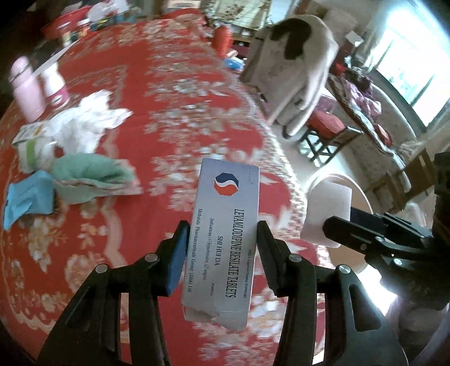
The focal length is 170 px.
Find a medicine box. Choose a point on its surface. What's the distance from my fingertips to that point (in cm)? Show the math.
Where the fingertips would meet: at (222, 230), depth ≈ 13.1 cm
Medicine box: at (225, 236), depth ≈ 11.0 cm
Forward = object depth - fingertip depth = 11.0 - 13.1 = -2.1 cm
Right of the fingertips ≈ 0.2 cm
Down from the fingertips ≈ -0.1 cm
Straight-line distance = √(forward² + right² + down²) = √((-2.1)² + 0.2² + (-0.1)²) = 2.1 cm
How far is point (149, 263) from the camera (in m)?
0.072
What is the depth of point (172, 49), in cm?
41.8
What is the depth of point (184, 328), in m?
0.132
